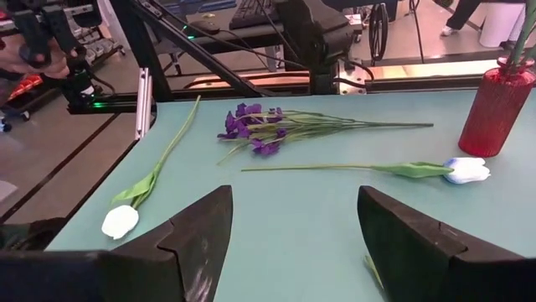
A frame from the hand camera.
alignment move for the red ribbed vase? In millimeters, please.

272 millimeters to the right; 15 millimeters up

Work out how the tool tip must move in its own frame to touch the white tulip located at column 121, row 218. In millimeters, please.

212 millimeters to the left; 154 millimeters down; 213 millimeters forward

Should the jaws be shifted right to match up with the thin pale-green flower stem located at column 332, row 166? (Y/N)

Y

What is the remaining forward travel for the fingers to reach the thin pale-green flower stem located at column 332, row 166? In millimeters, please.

284 millimeters

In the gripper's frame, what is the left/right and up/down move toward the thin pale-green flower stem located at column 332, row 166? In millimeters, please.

81 millimeters to the right; 109 millimeters down

